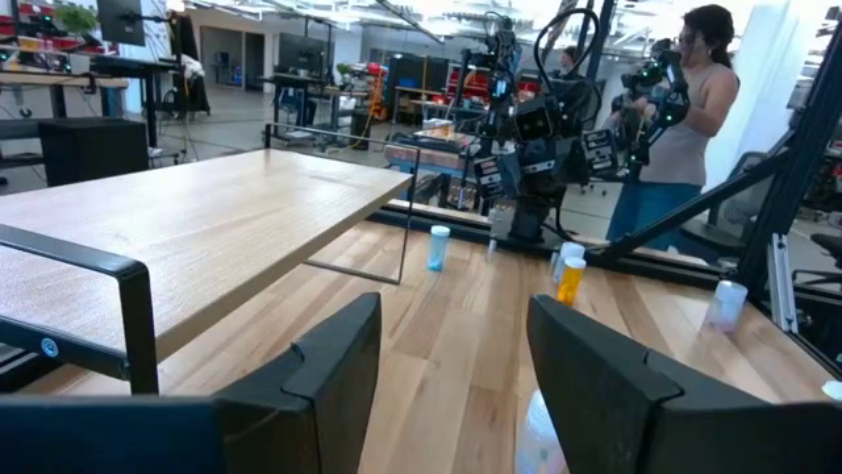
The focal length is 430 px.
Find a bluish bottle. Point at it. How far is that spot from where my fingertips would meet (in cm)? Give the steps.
Where the fingertips would meet: pixel (463, 315), depth ≈ 11.0 cm
Bluish bottle: pixel (437, 246), depth ≈ 61.6 cm
Ahead = object depth - fingertip depth = 61.6 - 11.0 = 50.6 cm
Right of the fingertips ≈ 1.0 cm
Down from the fingertips ≈ -1.0 cm
Distance = √(ahead² + right² + down²) = √(50.6² + 1.0² + (-1.0)²) = 50.6 cm
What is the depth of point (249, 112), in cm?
418.2
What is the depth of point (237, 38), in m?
4.195
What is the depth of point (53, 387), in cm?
31.8
